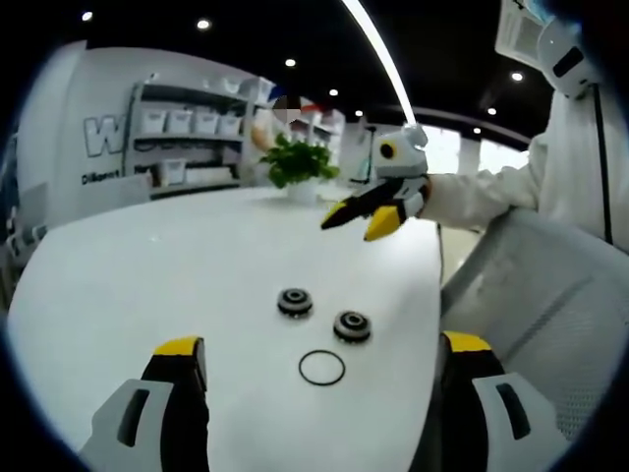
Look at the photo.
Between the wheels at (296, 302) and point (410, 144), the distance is 25 cm.
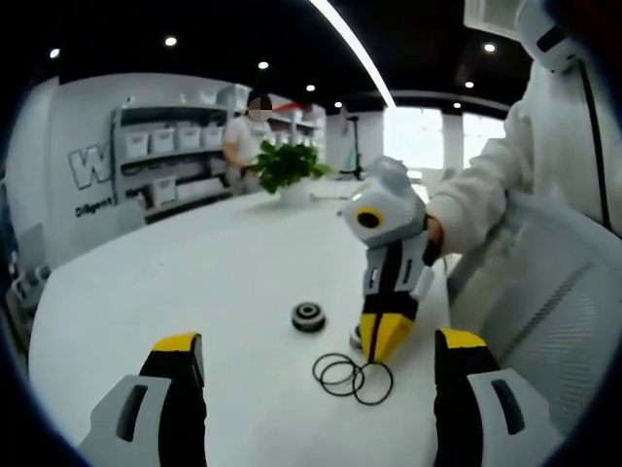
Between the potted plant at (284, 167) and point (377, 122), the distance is 473 cm.
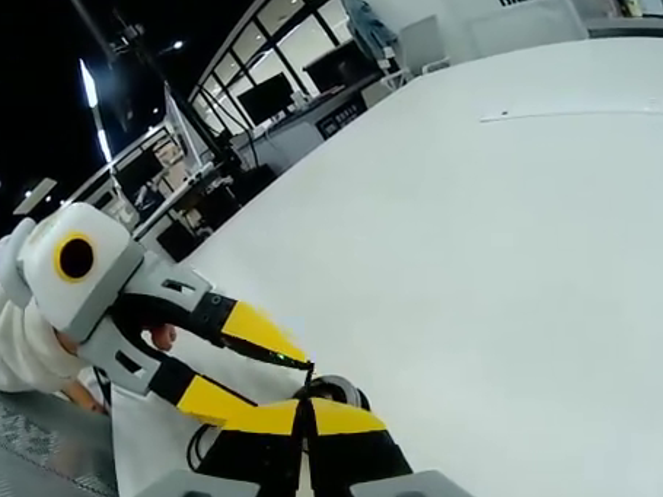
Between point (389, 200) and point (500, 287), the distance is 18 cm.
